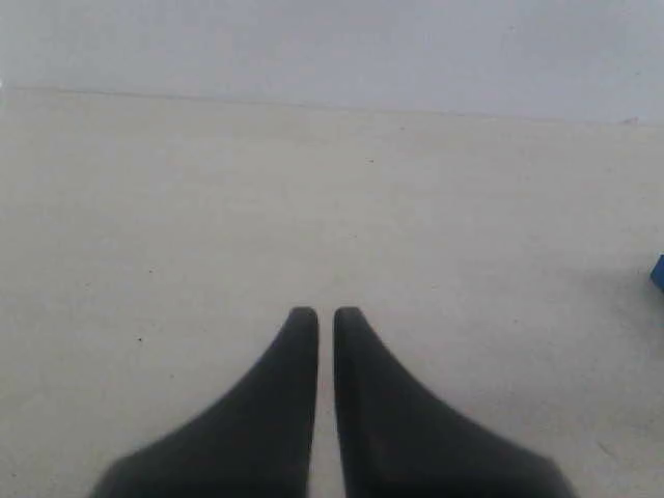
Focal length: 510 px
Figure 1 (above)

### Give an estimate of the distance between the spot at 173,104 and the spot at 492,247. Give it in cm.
approximately 45.1 centimeters

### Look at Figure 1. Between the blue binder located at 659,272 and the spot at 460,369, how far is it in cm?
approximately 20.9 centimeters

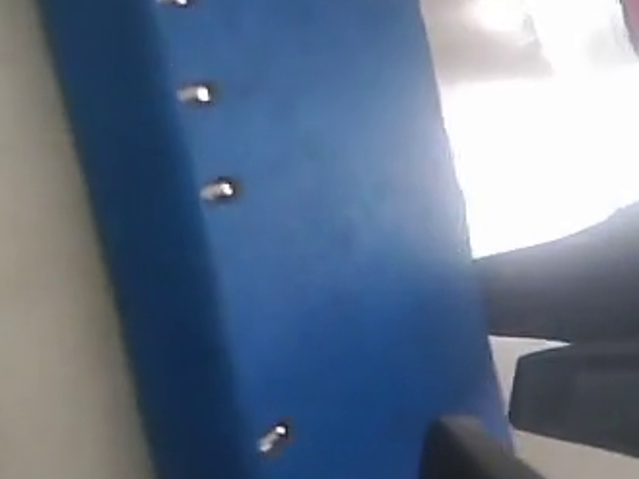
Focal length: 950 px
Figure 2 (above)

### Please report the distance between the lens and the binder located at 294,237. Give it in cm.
approximately 19.4 centimeters

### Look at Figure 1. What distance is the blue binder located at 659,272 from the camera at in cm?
approximately 42.0 centimeters

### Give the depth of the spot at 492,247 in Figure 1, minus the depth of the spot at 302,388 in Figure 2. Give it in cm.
25.9 centimeters

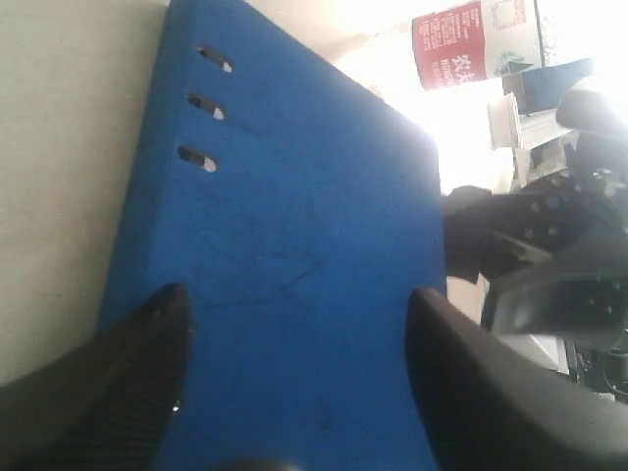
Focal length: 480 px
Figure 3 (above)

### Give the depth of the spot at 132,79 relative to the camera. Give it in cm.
approximately 16.9 centimeters

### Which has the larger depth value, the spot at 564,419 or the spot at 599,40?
the spot at 599,40

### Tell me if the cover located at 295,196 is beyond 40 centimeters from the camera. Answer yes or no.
no

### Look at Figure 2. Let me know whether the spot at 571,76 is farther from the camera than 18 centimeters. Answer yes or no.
yes

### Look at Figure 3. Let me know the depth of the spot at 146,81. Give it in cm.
approximately 17.4 centimeters

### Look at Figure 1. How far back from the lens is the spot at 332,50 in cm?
approximately 64.7 centimeters

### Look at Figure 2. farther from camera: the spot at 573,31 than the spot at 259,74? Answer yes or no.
yes

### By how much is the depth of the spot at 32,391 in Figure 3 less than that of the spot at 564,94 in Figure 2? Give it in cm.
38.4 centimeters

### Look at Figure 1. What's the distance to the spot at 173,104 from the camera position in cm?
approximately 67.4 centimeters

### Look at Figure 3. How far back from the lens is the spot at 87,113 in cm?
approximately 15.1 centimeters

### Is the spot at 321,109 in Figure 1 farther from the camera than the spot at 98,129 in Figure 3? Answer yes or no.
yes

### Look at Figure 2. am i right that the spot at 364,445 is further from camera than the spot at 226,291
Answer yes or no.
yes

